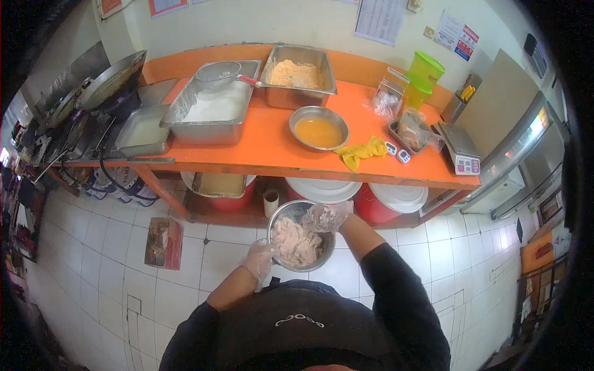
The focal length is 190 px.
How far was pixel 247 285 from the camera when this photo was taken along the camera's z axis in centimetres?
35.8

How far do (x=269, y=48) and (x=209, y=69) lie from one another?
1.276 feet

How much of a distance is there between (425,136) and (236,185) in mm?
1016

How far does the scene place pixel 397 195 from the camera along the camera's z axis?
39.79 inches

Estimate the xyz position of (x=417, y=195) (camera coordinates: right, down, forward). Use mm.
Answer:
(852, 69, 1011)

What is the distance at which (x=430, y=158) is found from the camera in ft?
2.35

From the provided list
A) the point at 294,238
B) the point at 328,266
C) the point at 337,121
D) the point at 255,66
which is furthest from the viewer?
the point at 328,266

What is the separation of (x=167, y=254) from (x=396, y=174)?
4.683 ft

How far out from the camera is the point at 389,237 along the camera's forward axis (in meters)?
1.39

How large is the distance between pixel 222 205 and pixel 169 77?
3.220 ft

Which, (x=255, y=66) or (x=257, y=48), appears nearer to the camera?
(x=255, y=66)

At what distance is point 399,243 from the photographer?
136.7 centimetres

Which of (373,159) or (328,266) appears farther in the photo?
(328,266)

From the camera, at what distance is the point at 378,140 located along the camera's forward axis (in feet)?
2.44

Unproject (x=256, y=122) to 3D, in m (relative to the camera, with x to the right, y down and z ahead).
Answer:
(-0.115, -0.253, 0.745)

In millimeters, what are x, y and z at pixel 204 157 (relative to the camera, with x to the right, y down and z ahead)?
(-303, -103, 666)

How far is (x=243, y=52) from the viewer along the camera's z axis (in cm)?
90.8

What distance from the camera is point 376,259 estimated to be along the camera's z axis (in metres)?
0.35

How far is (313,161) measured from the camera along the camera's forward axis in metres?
0.69

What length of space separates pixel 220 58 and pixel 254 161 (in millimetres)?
772

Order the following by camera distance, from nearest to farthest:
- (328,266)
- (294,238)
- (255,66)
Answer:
(294,238) < (255,66) < (328,266)

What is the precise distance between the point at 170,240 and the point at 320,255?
1.09 metres
